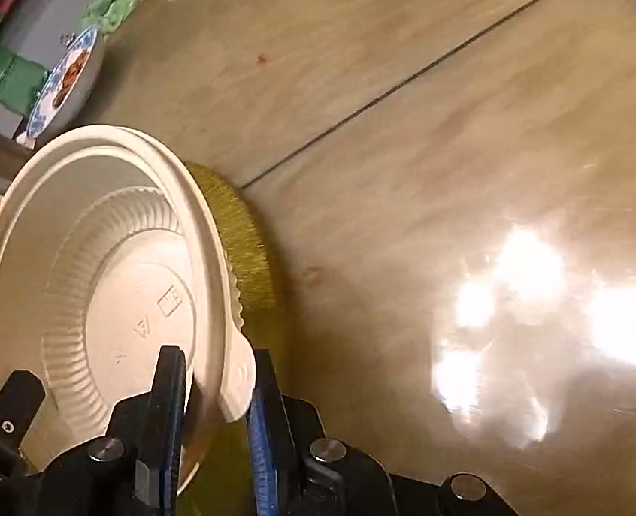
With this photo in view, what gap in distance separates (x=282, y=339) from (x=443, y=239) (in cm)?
9.2

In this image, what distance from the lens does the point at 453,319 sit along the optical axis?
19.4 cm

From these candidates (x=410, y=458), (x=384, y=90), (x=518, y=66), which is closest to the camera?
(x=410, y=458)

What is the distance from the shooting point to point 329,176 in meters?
0.260

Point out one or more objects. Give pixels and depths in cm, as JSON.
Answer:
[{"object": "turntable", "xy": [252, 251], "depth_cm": 24.5}, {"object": "bowl", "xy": [98, 281], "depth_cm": 19.0}]

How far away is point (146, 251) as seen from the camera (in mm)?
179

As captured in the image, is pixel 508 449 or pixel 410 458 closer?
pixel 508 449

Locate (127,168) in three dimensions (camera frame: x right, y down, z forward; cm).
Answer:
(-7.2, -3.5, 16.4)

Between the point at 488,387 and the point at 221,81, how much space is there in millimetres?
305

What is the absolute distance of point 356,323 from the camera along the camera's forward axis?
0.722ft

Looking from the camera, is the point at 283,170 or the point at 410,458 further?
the point at 283,170

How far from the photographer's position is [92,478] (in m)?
0.065

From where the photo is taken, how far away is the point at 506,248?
190 millimetres

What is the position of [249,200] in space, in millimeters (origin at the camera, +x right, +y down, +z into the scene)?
(-43, -36, 290)

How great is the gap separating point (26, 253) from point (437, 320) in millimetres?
185

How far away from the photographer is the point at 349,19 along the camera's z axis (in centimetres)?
29.2

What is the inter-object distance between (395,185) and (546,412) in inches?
5.15

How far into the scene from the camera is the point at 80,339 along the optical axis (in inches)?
7.30
